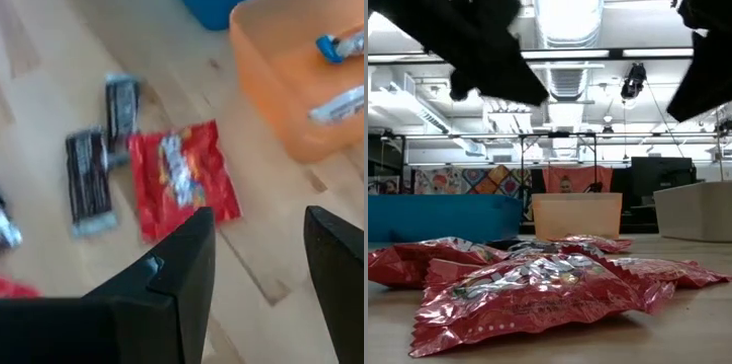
Along the approach vector, what's the offset from the TCP to the red candy at pixel (182, 178)? A rough figure will do.
=> 14 centimeters
Is the target, the red candy at pixel (182, 178), left or right of where the fingers are?
=> left
